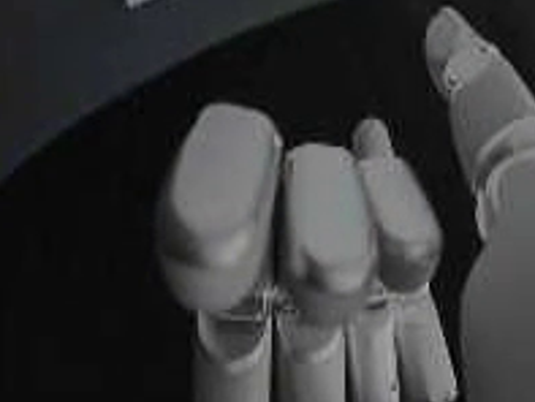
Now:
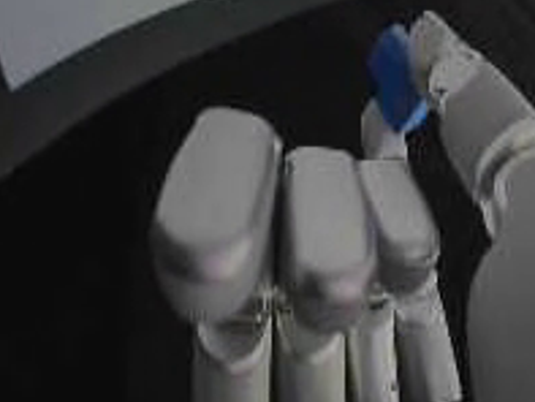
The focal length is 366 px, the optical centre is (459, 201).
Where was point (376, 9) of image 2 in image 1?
out of view
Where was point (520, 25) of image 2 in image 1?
out of view
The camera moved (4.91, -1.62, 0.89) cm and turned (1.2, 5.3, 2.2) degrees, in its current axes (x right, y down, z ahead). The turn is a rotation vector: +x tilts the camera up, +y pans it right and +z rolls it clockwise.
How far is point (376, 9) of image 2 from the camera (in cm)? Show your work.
In image 1: out of view, so can't triangulate
Estimated depth ≈ 84.9 cm
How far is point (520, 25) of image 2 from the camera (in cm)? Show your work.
In image 1: out of view, so can't triangulate
Estimated depth ≈ 130.0 cm
